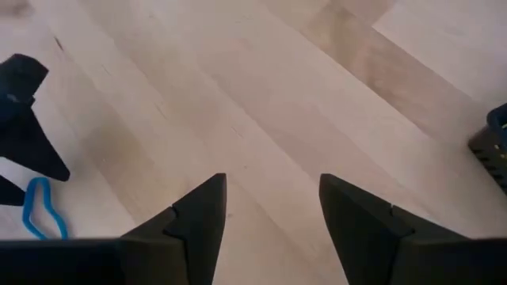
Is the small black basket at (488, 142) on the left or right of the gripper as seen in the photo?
right
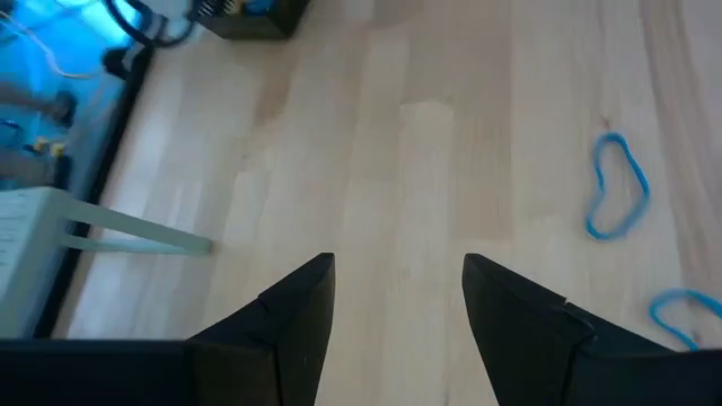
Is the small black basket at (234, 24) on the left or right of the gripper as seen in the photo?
left
